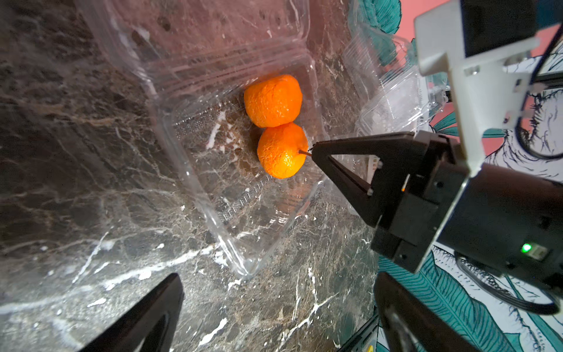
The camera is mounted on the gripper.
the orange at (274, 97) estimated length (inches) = 2.3
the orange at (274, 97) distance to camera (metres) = 0.178
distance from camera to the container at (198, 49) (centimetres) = 17.2
